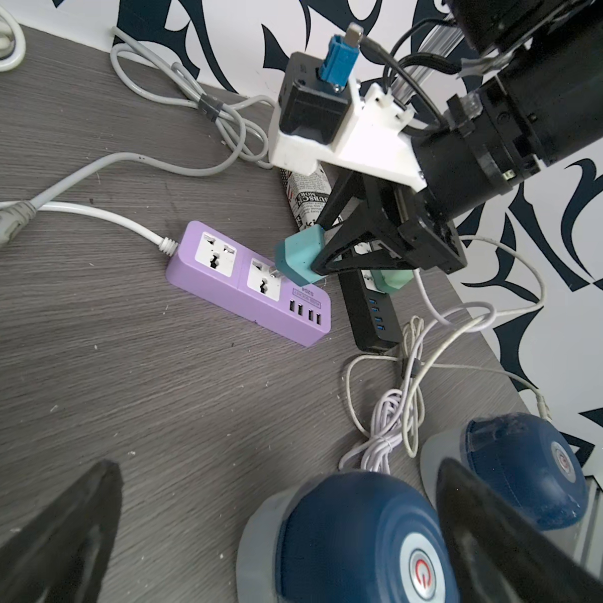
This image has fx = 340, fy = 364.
<question>If a sheet were pulled sideways across the picture so it covered the black power strip near [377, 333] before the purple power strip near [216, 269], which side would it come from, left or right?</question>
<answer>right</answer>
<question>Suppose the black power strip near [377, 333] were carried across to the other side of the gripper. Would the gripper then be to the left of it, as the camera sees it?</question>
<answer>no</answer>
